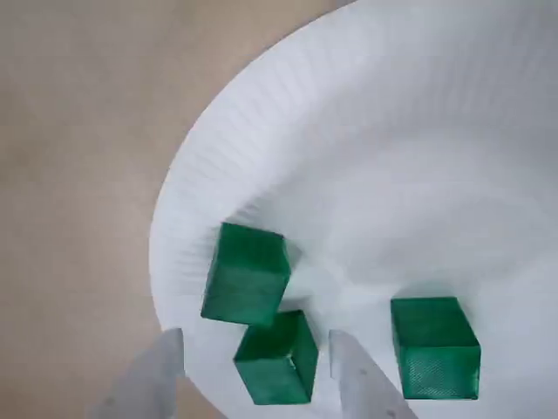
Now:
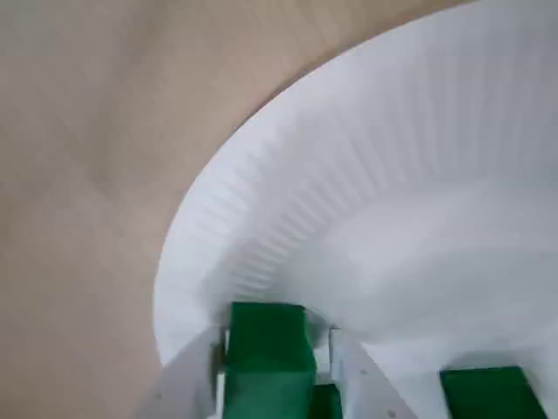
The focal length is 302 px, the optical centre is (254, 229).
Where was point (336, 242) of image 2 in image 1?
[317, 178]
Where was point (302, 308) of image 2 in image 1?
[282, 236]
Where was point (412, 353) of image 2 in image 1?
[370, 284]
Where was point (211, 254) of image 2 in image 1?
[211, 183]
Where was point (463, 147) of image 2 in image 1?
[421, 100]
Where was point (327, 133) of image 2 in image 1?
[319, 79]
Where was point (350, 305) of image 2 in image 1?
[323, 238]
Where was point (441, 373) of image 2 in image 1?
[392, 300]
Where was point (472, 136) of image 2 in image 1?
[429, 92]
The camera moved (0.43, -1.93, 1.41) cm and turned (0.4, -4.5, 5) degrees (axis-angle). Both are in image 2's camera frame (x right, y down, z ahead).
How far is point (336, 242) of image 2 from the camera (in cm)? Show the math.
Same point in image 1: (317, 178)
Lens distortion: small
With the camera's turn undone = (317, 178) rotated by (-0.4, 4.5, -5) degrees = (337, 173)
Disparity in y = 173 - 242 = -69 px
Pixels from centre = 173 - 229 = -56 px
Depth = (focal length · move down - pixels from centre · move ahead) / disparity = (302 · (-1.93) - (-56) · 1.41) / (-69) = (-582.86 - (-78.96)) / (-69) = -503.9 / (-69) = 7.3 cm
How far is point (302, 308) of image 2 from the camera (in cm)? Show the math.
Same point in image 1: (282, 236)
Lens distortion: small
With the camera's turn undone = (282, 236) rotated by (-0.4, 4.5, -5) degrees = (307, 235)
Disparity in y = 235 - 308 = -73 px
Pixels from centre = 235 - 229 = 6 px
Depth = (focal length · move down - pixels from centre · move ahead) / disparity = (302 · (-1.93) - 6 · 1.41) / (-73) = (-582.86 - 8.46) / (-73) = -591.32 / (-73) = 8.1 cm
